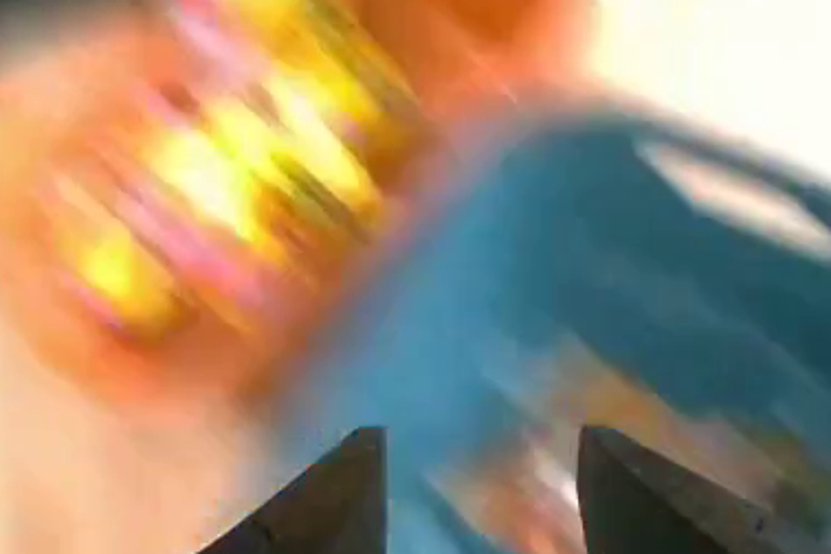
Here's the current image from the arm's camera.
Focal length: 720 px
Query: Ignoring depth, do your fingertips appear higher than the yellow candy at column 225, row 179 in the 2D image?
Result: No.
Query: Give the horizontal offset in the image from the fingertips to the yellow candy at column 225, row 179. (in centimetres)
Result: Approximately 9.3 centimetres to the left.
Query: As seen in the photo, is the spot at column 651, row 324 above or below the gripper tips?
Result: In the photo, the spot at column 651, row 324 is above the gripper tips.
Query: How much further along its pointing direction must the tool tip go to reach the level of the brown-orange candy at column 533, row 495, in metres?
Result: That'd be 0.112 metres.
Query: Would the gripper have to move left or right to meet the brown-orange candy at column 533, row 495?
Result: Looks like right.
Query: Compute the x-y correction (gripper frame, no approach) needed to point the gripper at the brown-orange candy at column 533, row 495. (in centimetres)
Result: Shift 2.7 centimetres to the right and 8.0 centimetres down.
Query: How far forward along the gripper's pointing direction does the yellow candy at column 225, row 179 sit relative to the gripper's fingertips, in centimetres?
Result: 21.0 centimetres more.
